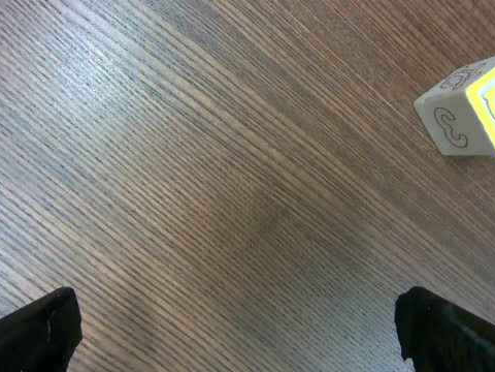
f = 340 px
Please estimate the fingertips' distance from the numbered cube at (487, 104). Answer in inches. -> roughly 4.7 in
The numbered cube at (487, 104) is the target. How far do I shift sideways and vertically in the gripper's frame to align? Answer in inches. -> 3.7 in to the right; 1.8 in up
